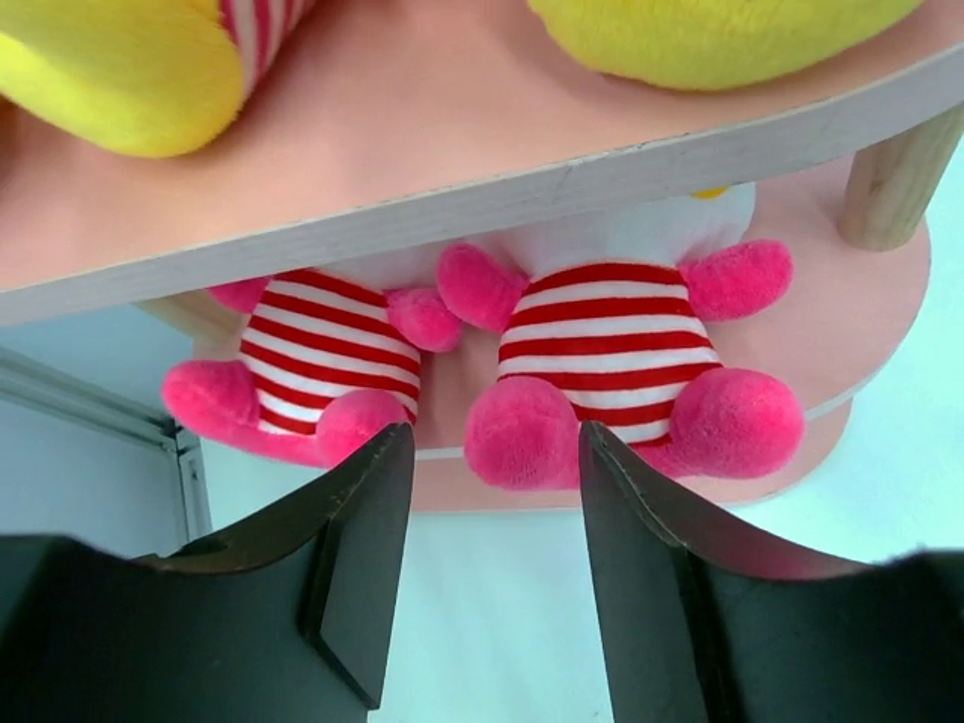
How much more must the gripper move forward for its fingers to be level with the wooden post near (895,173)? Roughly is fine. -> around 4 inches
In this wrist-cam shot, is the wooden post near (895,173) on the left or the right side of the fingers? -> right
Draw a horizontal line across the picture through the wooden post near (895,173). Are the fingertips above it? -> no
